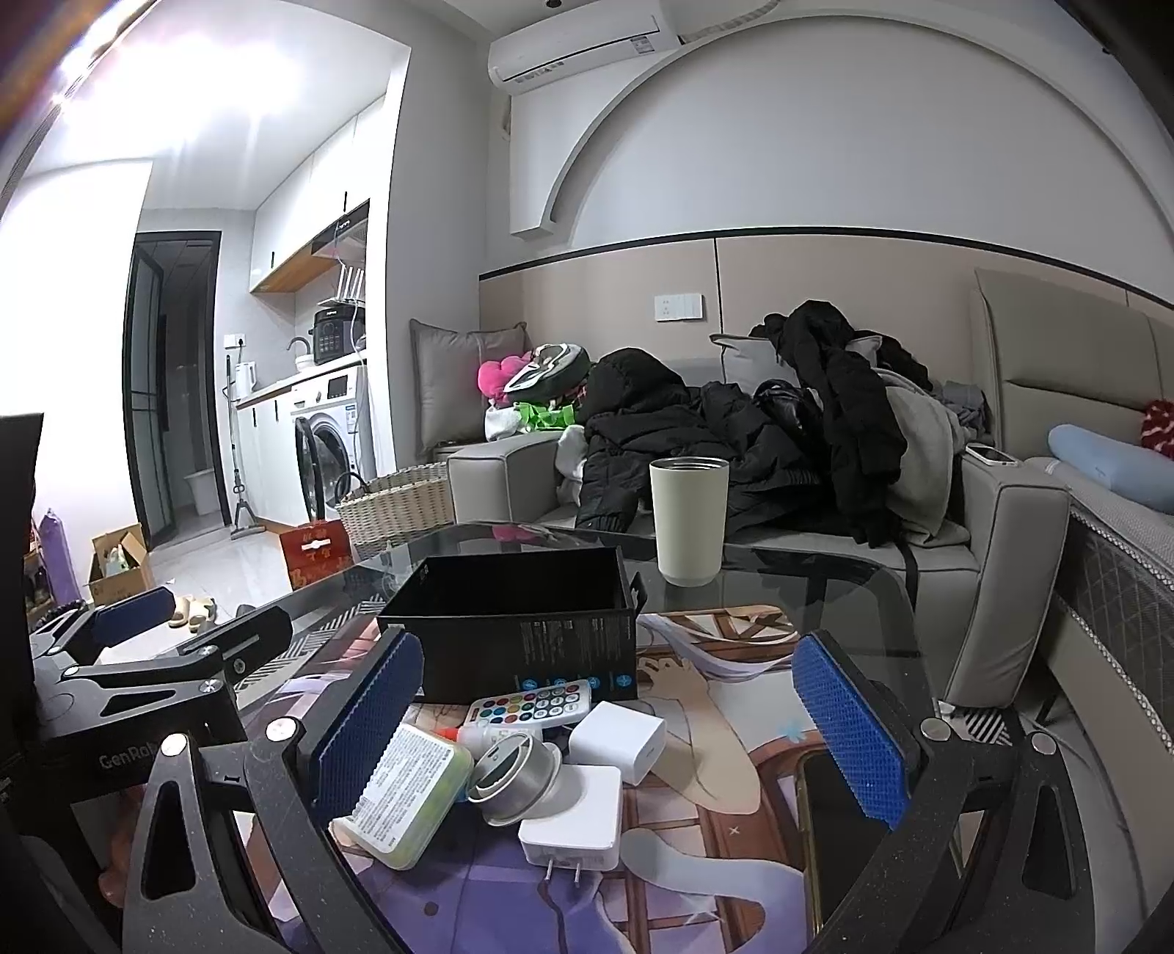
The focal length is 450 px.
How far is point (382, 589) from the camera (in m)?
0.501
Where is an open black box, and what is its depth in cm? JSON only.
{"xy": [514, 624], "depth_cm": 27.1}
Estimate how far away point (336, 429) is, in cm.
150.2
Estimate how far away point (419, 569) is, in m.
0.357
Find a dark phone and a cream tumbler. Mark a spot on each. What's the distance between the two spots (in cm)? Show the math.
Dark phone: at (830, 830), depth ≈ 16.4 cm
Cream tumbler: at (688, 520), depth ≈ 44.8 cm
Offset in the image plane ≈ 15.4 cm
Depth offset = 44.8 - 16.4 = 28.4 cm
Distance = √(offset in the image plane² + depth offset²) = √(15.4² + 28.4²) = 32.3 cm
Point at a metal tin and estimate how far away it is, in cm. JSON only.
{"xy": [511, 778], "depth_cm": 18.2}
